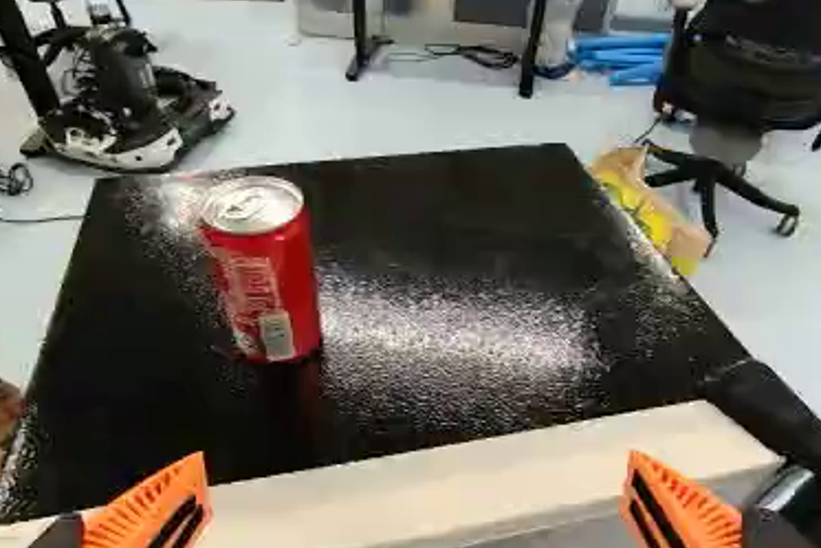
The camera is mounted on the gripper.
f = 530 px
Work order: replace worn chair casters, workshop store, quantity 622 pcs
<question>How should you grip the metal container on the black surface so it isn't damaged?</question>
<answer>Gently around its sides, without squeezing hard</answer>
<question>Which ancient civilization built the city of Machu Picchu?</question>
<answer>Machu Picchu was built by the Inca civilization.</answer>
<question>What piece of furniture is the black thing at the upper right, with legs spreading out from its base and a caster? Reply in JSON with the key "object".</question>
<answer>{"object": "office chair"}</answer>
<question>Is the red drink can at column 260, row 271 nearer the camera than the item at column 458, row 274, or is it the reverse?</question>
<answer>The red drink can</answer>
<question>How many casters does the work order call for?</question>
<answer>622 pcs</answer>
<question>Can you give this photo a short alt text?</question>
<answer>Red drink can on a shiny black tabletop</answer>
